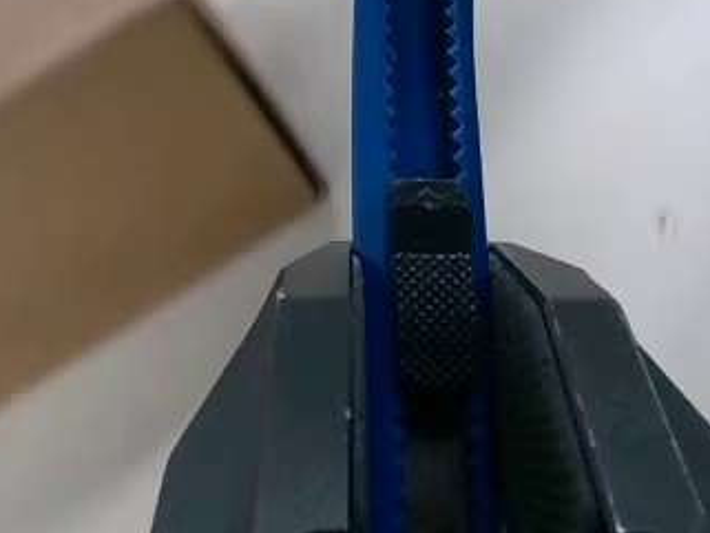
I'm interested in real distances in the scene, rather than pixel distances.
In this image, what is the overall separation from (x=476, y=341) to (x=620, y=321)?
0.015 metres

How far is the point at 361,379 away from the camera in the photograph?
69 millimetres

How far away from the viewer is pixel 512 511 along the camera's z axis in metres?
0.077

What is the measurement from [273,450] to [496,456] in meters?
0.028

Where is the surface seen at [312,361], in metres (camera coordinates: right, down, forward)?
(-0.003, 0.007, 0.069)

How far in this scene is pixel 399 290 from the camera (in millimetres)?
86

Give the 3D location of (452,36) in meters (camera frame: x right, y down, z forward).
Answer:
(0.012, -0.028, 0.104)

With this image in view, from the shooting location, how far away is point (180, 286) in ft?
0.621

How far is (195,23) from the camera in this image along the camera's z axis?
0.477 ft

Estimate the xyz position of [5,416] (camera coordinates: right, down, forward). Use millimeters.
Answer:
(-76, 33, 192)

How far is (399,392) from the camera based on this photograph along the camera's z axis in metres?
0.085

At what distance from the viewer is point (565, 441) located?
0.213 feet

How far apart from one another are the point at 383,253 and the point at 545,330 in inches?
0.88

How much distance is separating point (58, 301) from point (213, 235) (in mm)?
35

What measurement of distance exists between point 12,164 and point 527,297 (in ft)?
0.357

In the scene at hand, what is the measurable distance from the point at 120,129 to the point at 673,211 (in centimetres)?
10.1

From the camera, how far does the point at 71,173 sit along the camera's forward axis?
0.159 m

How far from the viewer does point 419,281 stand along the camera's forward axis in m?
0.086
